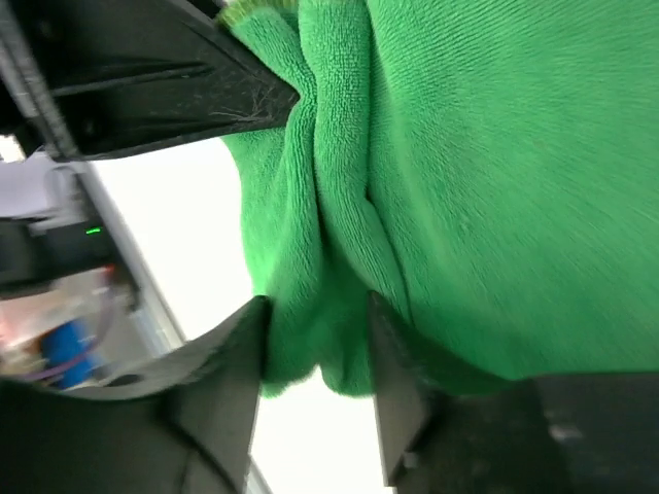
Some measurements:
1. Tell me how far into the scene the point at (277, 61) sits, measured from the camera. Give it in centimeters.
About 14.1 centimeters from the camera.
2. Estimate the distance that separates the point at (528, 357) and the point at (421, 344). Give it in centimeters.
About 5.5 centimeters apart.
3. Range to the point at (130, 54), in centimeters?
Its depth is about 13.0 centimeters.
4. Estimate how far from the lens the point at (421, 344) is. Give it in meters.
Maybe 0.095 meters.
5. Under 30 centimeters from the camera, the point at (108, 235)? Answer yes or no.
no
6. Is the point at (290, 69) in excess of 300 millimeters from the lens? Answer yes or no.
no
